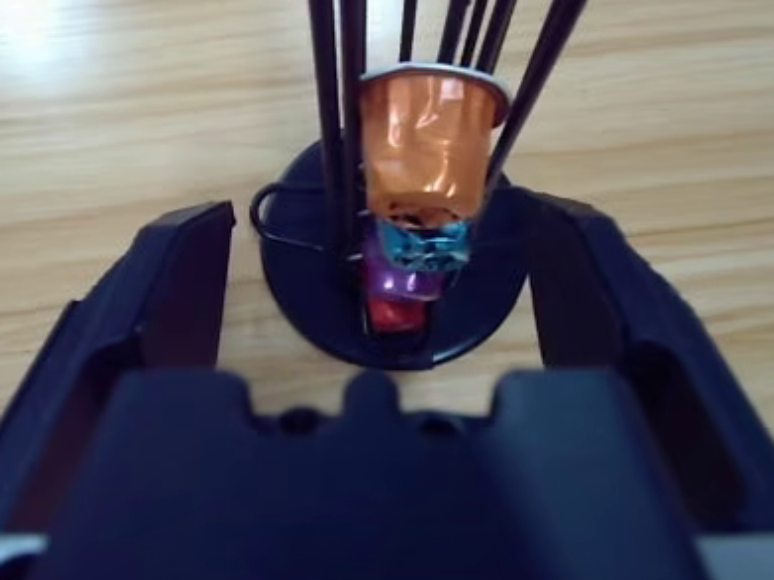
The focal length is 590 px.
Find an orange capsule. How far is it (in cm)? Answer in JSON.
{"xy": [428, 115], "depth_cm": 11.1}
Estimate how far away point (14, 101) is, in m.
0.27
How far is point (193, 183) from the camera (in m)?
0.25
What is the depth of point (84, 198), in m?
0.25
